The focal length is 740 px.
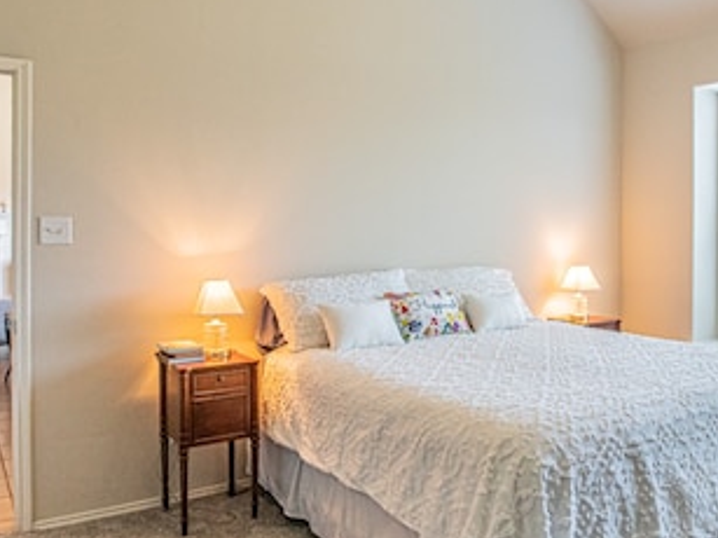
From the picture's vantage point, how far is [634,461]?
2308mm

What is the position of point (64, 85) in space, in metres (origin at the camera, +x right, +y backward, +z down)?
(-1.25, -3.41, -0.80)

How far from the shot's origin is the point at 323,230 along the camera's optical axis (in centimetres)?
403

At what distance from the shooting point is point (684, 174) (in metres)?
4.70

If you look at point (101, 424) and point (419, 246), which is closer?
point (101, 424)

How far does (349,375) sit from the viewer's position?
307cm

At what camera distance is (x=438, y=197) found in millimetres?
4391

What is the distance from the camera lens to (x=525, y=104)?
4.68m

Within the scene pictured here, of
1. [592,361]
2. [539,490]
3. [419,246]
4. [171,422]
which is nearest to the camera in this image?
[539,490]

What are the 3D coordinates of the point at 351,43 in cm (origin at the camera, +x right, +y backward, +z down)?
(-3, -405, -124)

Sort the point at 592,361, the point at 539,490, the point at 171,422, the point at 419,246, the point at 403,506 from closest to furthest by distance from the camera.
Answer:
the point at 539,490, the point at 403,506, the point at 592,361, the point at 171,422, the point at 419,246

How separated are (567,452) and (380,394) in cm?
84

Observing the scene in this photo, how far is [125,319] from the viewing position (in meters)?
3.62

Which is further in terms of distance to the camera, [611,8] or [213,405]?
[611,8]

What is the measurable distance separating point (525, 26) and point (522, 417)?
124 inches

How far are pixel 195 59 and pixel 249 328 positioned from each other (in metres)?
1.34

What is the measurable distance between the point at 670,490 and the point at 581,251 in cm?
278

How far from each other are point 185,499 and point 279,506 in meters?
0.46

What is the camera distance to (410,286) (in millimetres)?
4120

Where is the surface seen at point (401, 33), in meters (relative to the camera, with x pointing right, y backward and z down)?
(0.25, -4.19, -1.35)

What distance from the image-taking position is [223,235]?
379 centimetres

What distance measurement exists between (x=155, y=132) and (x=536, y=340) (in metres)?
2.07

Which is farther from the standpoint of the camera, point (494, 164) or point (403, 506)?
point (494, 164)
